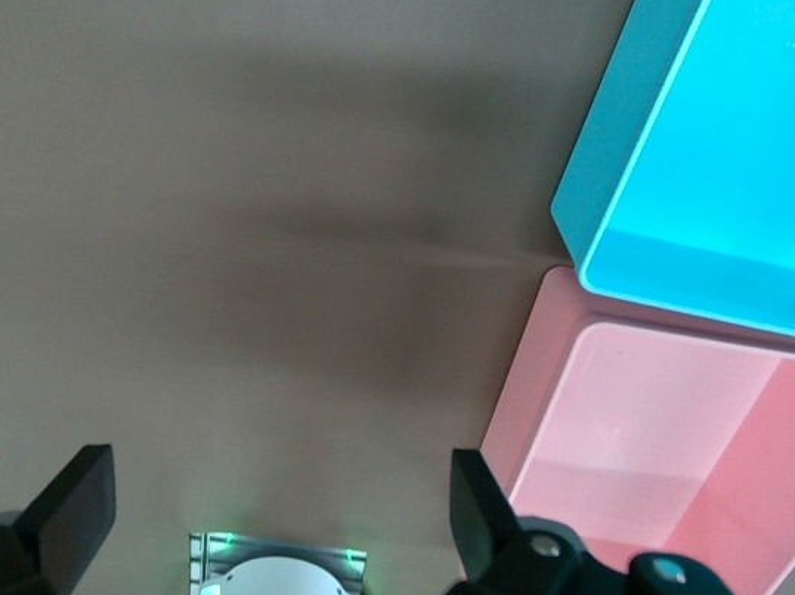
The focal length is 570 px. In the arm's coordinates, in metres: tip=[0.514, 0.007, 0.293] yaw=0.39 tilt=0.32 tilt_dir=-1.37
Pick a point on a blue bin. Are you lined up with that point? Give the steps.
Blue bin: at (674, 201)
Where the gripper would land: (330, 170)
Error right in the picture ≈ 0.256 m
Error up in the picture ≈ -0.021 m
Picture right, in the arm's axes = (cos(yaw), sin(yaw)) = (cos(0.39), sin(0.39)) = (0.925, 0.380)
Picture up, in the arm's axes = (-sin(yaw), cos(yaw)) = (-0.380, 0.925)
Move = error right × picture right + error up × picture up = 0.256 × (0.925, 0.380) + (-0.021) × (-0.380, 0.925) = (0.245, 0.078) m
New position = tip + move = (0.514, 0.007) + (0.245, 0.078) = (0.759, 0.085) m
Length of the move = √(0.245² + 0.078²) = 0.257 m
Lined up (within 0.02 m)? 0.257 ≥ 0.02, so no
